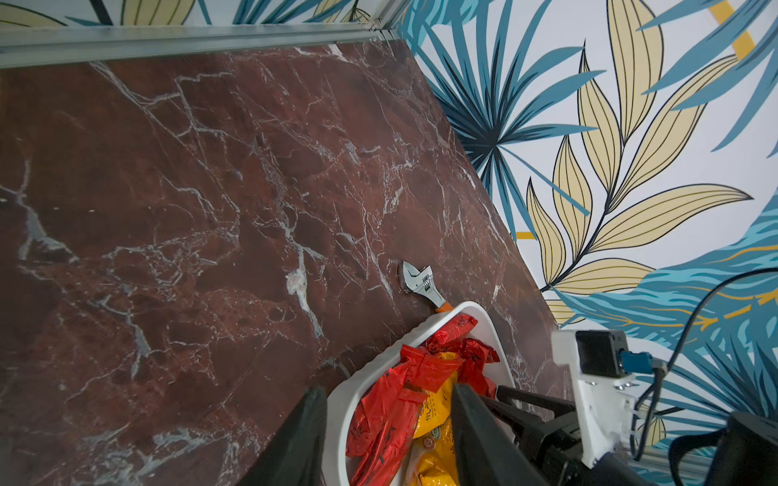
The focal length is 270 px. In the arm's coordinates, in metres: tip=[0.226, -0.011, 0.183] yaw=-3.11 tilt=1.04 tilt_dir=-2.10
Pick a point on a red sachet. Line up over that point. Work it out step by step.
Red sachet: at (455, 329)
Spot straight below the gripper: (239, 370)
Error right in the image ≈ 0.206 m
Error up in the image ≈ 0.034 m
Image right, in the arm's axes = (cos(yaw), sin(yaw)) = (cos(-3.11), sin(-3.11)) = (-1.000, -0.032)
Image up, in the arm's axes = (-sin(yaw), cos(yaw)) = (0.032, -1.000)
Move = error right · image right + error up · image up = 0.206 · (-1.000, -0.032) + 0.034 · (0.032, -1.000) = (-0.205, -0.041) m
New position = tip + move = (0.226, -0.011) + (-0.205, -0.041) = (0.021, -0.052) m
Length of the move = √((-0.205)² + (-0.041)²) = 0.209 m
Already lined up (within 0.02 m)? 0.209 ≥ 0.02, so no
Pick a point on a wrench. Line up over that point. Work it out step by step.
Wrench: at (417, 282)
Spot straight below the gripper: (239, 370)
Error right in the image ≈ 0.195 m
Error up in the image ≈ 0.091 m
Image right, in the arm's axes = (cos(yaw), sin(yaw)) = (cos(-3.11), sin(-3.11)) = (-1.000, -0.032)
Image up, in the arm's axes = (-sin(yaw), cos(yaw)) = (0.032, -1.000)
Move = error right · image right + error up · image up = 0.195 · (-1.000, -0.032) + 0.091 · (0.032, -1.000) = (-0.192, -0.097) m
New position = tip + move = (0.226, -0.011) + (-0.192, -0.097) = (0.034, -0.108) m
Length of the move = √((-0.192)² + (-0.097)²) = 0.215 m
Already lined up (within 0.02 m)? 0.215 ≥ 0.02, so no
